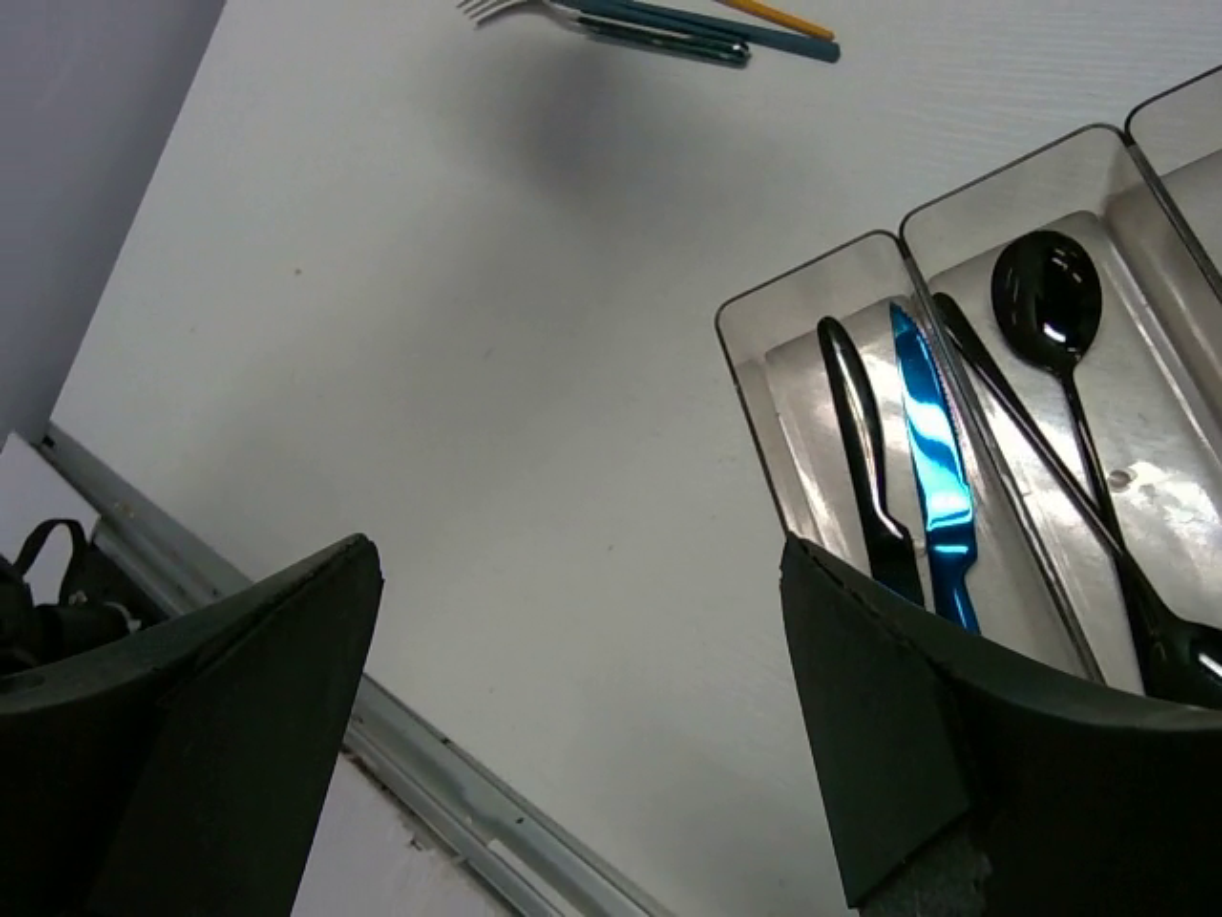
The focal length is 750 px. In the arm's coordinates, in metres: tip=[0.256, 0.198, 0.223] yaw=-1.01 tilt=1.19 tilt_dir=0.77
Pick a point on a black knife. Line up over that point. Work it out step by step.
Black knife: at (888, 543)
Going straight down, the gripper lands at: (818, 612)
Offset right in the image ≈ 0.033 m
Offset up in the image ≈ 0.028 m
Image right, in the arm's axes = (cos(yaw), sin(yaw)) = (cos(-1.01), sin(-1.01)) = (0.532, -0.847)
Image up, in the arm's axes = (-sin(yaw), cos(yaw)) = (0.847, 0.532)
Move = offset right * image right + offset up * image up = 0.033 * (0.532, -0.847) + 0.028 * (0.847, 0.532) = (0.041, -0.013) m
Goal = tip + move = (0.256, 0.198) + (0.041, -0.013) = (0.297, 0.185) m
Distance to move = sqrt(0.041^2 + (-0.013)^2) = 0.043 m
Lined up to begin with (within 0.02 m)? 0.043 >= 0.02, so no
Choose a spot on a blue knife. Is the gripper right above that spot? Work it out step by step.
Blue knife: at (944, 491)
Going straight down, the gripper lands at: (818, 612)
Offset right in the image ≈ 0.056 m
Offset up in the image ≈ 0.048 m
Image right, in the arm's axes = (cos(yaw), sin(yaw)) = (cos(-1.01), sin(-1.01)) = (0.532, -0.847)
Image up, in the arm's axes = (-sin(yaw), cos(yaw)) = (0.847, 0.532)
Move = offset right * image right + offset up * image up = 0.056 * (0.532, -0.847) + 0.048 * (0.847, 0.532) = (0.070, -0.022) m
Goal = tip + move = (0.256, 0.198) + (0.070, -0.022) = (0.326, 0.176) m
Distance to move = sqrt(0.070^2 + (-0.022)^2) = 0.073 m
Lined up (within 0.02 m)? 0.073 >= 0.02, so no
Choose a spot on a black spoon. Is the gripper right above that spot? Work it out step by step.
Black spoon: at (1045, 277)
Going straight down, the gripper lands at: (818, 612)
Offset right in the image ≈ 0.103 m
Offset up in the image ≈ 0.129 m
Image right, in the arm's axes = (cos(yaw), sin(yaw)) = (cos(-1.01), sin(-1.01)) = (0.532, -0.847)
Image up, in the arm's axes = (-sin(yaw), cos(yaw)) = (0.847, 0.532)
Move = offset right * image right + offset up * image up = 0.103 * (0.532, -0.847) + 0.129 * (0.847, 0.532) = (0.164, -0.019) m
Goal = tip + move = (0.256, 0.198) + (0.164, -0.019) = (0.420, 0.179) m
Distance to move = sqrt(0.164^2 + (-0.019)^2) = 0.165 m
Lined up (within 0.02 m)? 0.165 >= 0.02, so no
